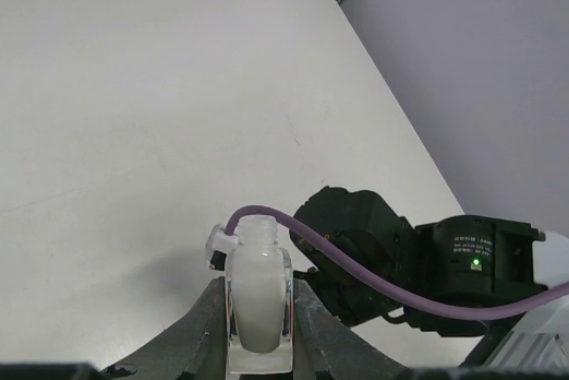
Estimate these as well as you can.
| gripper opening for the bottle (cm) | 1.9 |
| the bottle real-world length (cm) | 4.9 |
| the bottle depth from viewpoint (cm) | 12.4 |
